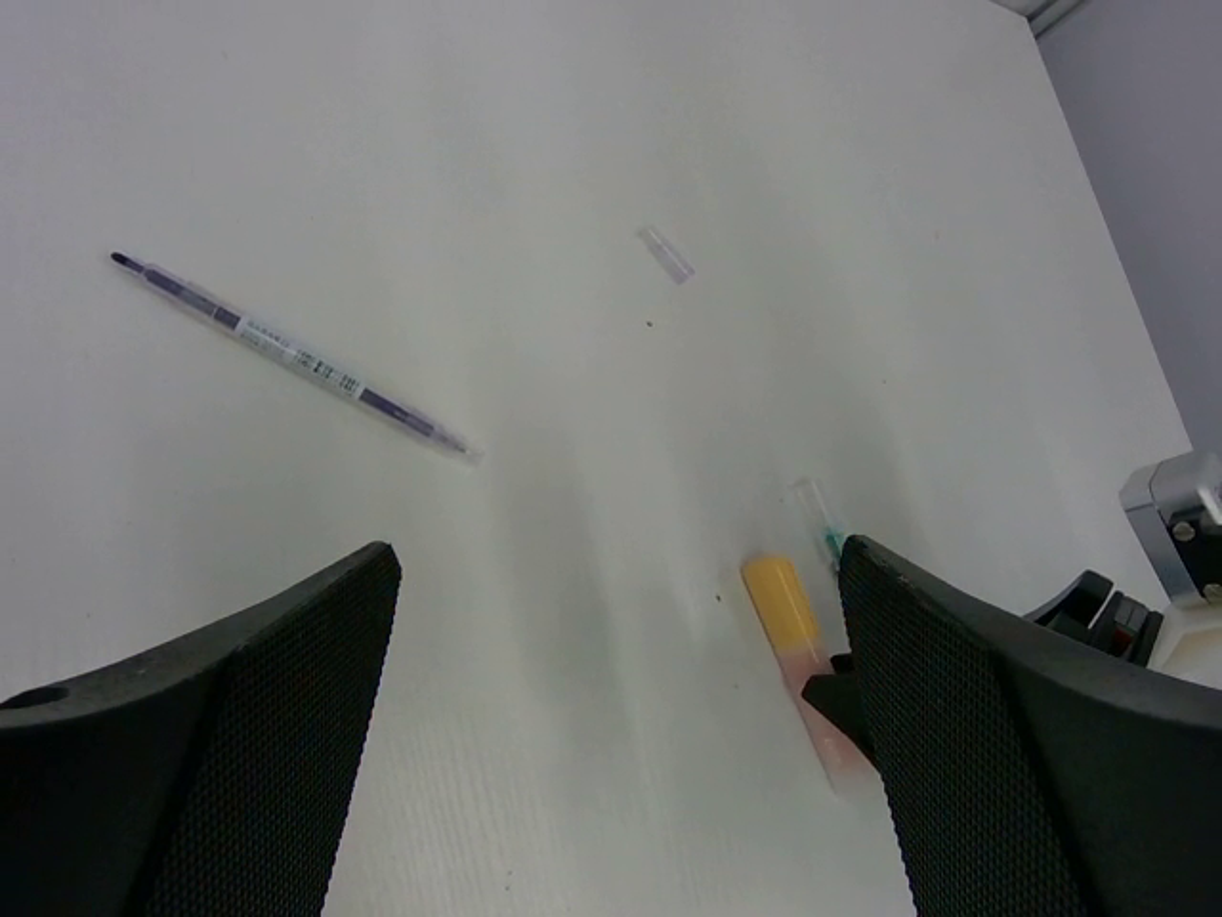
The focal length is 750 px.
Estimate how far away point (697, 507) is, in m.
0.355
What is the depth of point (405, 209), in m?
0.321
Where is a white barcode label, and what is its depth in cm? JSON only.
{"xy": [270, 342], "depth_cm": 27.0}
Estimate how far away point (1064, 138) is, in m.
0.708
